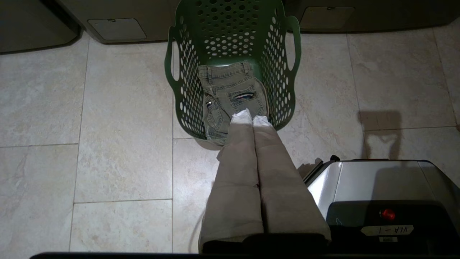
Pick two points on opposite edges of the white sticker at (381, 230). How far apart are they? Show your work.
Real size ≈ 11.5 cm
Endpoints: (360, 231), (413, 229)
Apparent size = sqrt((413 - 360)^2 + (231 - 229)^2) = 53 px
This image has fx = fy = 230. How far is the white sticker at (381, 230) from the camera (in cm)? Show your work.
Distance from the camera = focal length * real size / apparent size = 230 * 11.5 / 53 = 49.9 cm
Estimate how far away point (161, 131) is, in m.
0.816
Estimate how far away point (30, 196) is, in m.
0.778
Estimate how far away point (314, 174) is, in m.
0.550
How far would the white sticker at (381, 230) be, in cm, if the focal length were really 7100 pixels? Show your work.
Distance from the camera = focal length * real size / apparent size = 7100 * 11.5 / 53 = 1540.6 cm
